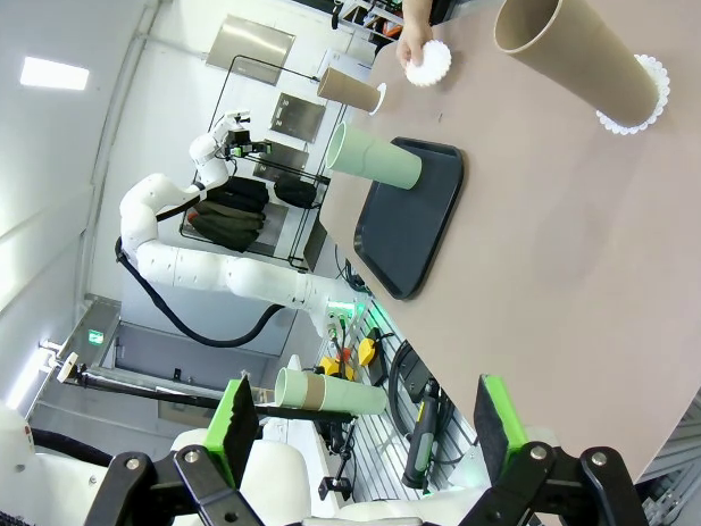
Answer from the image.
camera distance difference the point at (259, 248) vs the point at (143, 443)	1.88 metres.
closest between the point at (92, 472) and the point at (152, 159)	The point at (92, 472).
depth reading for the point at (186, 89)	3.90 metres.
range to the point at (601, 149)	0.36 metres.
